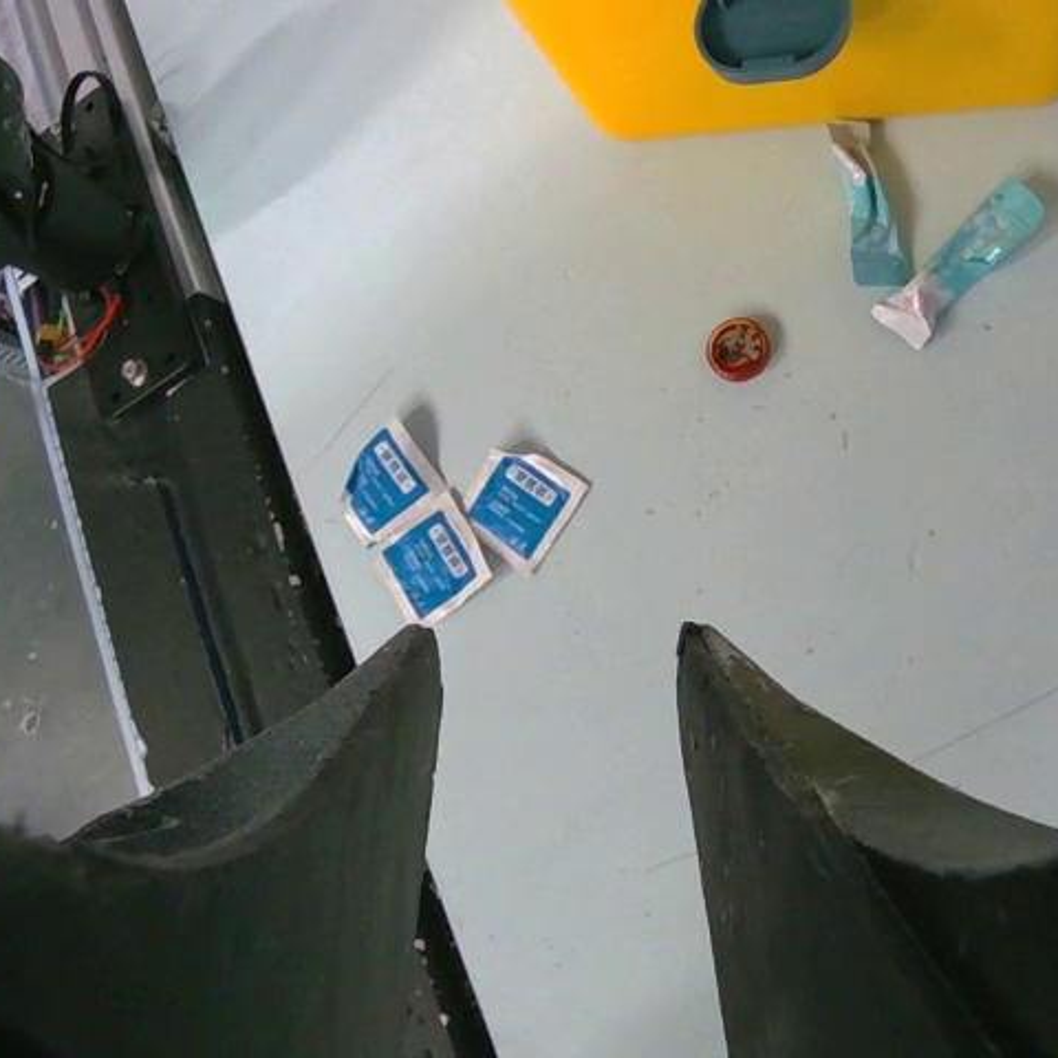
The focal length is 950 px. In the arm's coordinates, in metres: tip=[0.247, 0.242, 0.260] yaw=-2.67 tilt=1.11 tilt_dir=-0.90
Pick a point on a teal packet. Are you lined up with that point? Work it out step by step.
Teal packet: pixel (997, 230)
Going straight down, the gripper lands at: (784, 682)
Offset right in the image ~ 0.088 m
Offset up in the image ~ 0.168 m
Image right, in the arm's axes = (cos(yaw), sin(yaw)) = (cos(-2.67), sin(-2.67)) = (-0.891, -0.454)
Image up, in the arm's axes = (-sin(yaw), cos(yaw)) = (0.454, -0.891)
Move = offset right * image right + offset up * image up = 0.088 * (-0.891, -0.454) + 0.168 * (0.454, -0.891) = (-0.002, -0.190) m
Target = tip + move = (0.247, 0.242) + (-0.002, -0.190) = (0.245, 0.052) m
Length of the move = sqrt((-0.002)**2 + (-0.190)**2) = 0.190 m
Lined up (within 0.02 m)? 0.190 >= 0.02, so no
